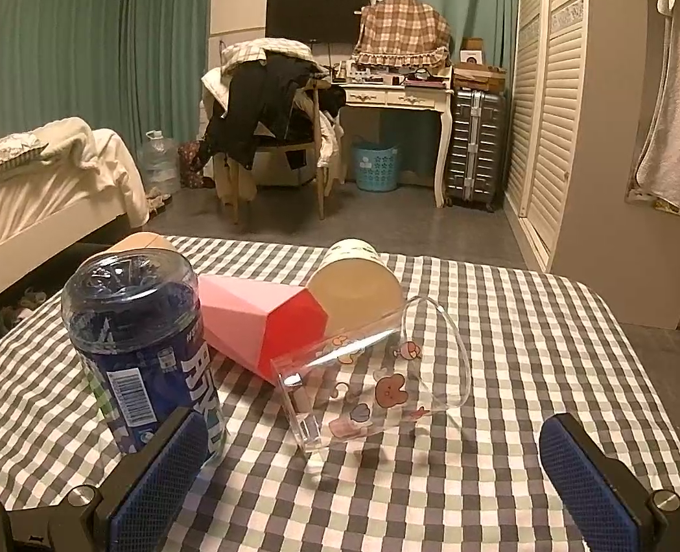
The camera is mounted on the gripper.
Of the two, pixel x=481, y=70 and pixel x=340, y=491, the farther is pixel x=481, y=70.
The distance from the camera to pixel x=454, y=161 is 2.2 meters.
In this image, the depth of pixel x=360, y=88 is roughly 2.2 meters.
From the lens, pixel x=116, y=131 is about 3.0 meters away.
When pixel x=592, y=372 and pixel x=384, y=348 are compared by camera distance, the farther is pixel x=592, y=372.
